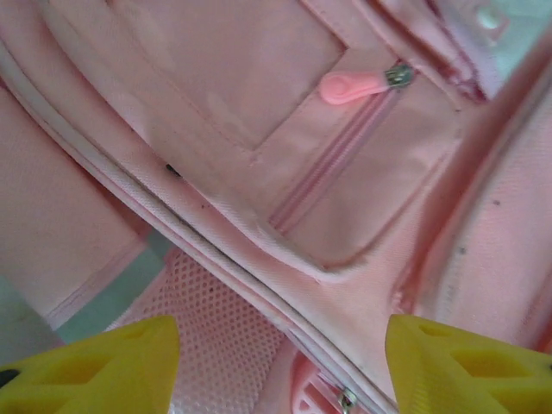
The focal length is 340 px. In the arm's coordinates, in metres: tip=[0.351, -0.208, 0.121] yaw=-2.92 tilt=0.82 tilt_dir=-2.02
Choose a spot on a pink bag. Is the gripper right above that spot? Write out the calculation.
Pink bag: pixel (321, 147)
Spot straight below the gripper: (201, 307)
Gap right in the image ≈ 0.039 m
Gap up in the image ≈ 0.068 m
Image right, in the arm's axes = (cos(yaw), sin(yaw)) = (cos(-2.92), sin(-2.92)) = (-0.976, -0.220)
Image up, in the arm's axes = (-sin(yaw), cos(yaw)) = (0.220, -0.976)
Move = gap right · image right + gap up · image up = 0.039 · (-0.976, -0.220) + 0.068 · (0.220, -0.976) = (-0.023, -0.075) m
Goal = tip + move = (0.351, -0.208) + (-0.023, -0.075) = (0.328, -0.283) m
Distance to move = √((-0.023)² + (-0.075)²) = 0.078 m
Lined up (within 0.02 m)? 0.078 ≥ 0.02, so no
